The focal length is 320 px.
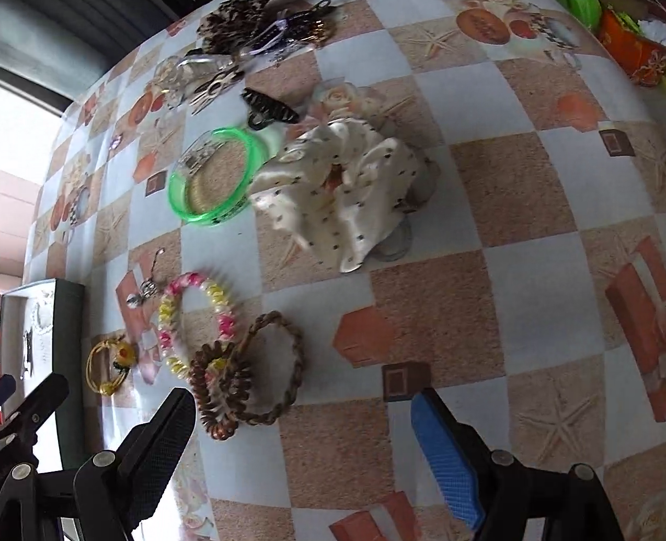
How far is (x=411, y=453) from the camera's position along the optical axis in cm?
14.5

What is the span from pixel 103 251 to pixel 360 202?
0.845ft

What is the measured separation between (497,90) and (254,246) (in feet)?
0.64

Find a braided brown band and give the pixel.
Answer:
(279, 370)

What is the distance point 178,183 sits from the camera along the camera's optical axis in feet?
0.73

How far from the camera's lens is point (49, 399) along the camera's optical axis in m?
0.12

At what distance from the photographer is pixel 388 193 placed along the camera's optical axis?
13.9cm

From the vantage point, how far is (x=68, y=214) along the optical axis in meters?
0.29

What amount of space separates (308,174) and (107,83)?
1.558ft

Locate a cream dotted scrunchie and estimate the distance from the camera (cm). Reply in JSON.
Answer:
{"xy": [342, 192], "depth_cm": 14.1}

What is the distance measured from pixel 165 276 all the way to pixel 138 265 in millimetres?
38

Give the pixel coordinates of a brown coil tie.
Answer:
(222, 386)

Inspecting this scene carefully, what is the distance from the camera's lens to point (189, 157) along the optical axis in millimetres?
219

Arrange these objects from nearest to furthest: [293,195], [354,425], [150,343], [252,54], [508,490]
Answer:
1. [508,490]
2. [293,195]
3. [354,425]
4. [150,343]
5. [252,54]

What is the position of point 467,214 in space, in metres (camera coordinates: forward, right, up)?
(0.165, 0.074, 0.032)

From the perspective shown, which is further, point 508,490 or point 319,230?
point 319,230

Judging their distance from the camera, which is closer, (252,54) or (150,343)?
(150,343)

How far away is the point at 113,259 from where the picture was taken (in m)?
0.24

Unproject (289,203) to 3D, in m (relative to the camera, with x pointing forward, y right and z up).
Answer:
(0.136, -0.018, 0.029)

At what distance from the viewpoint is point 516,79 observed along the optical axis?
16.7cm
